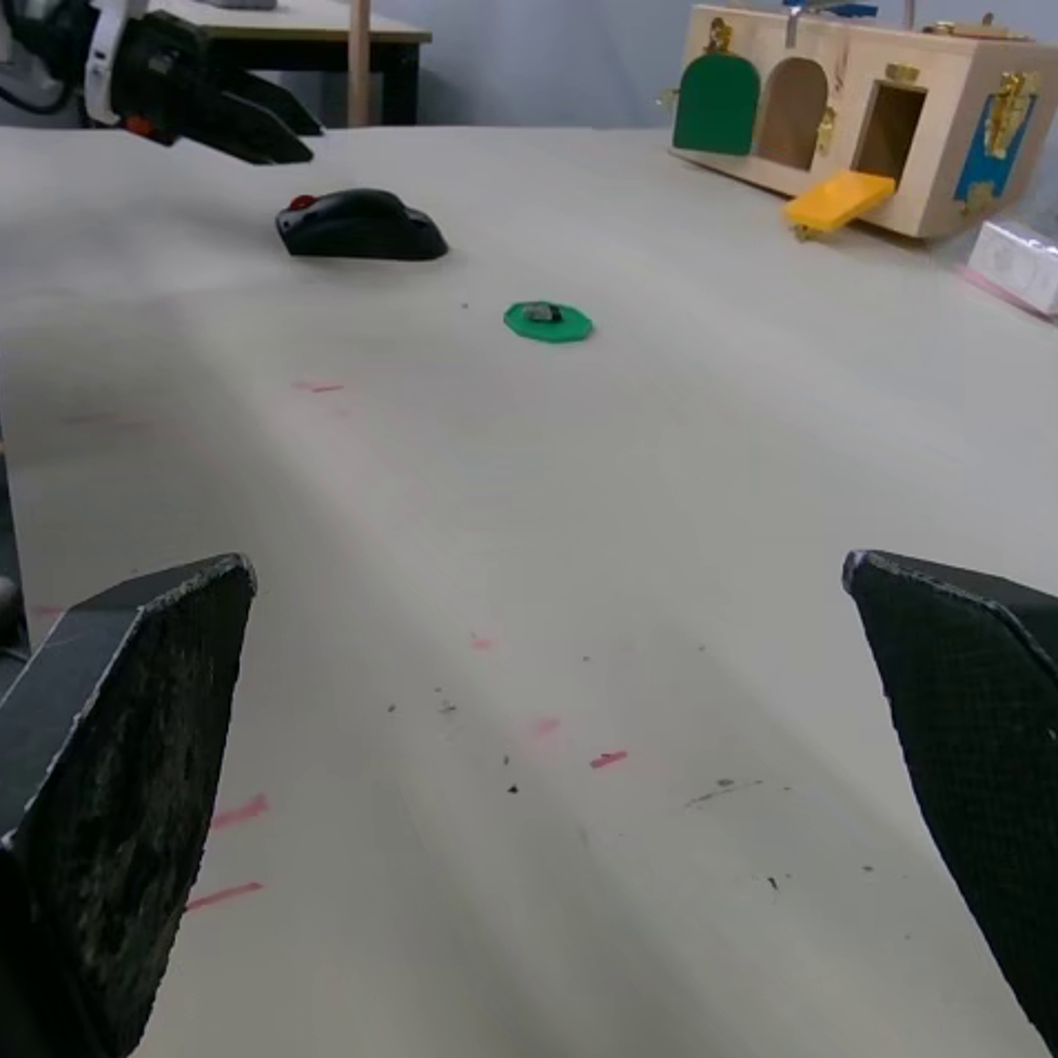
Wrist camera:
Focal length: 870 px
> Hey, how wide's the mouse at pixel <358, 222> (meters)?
Roughly 0.039 m
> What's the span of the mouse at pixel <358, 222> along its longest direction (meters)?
Roughly 0.096 m
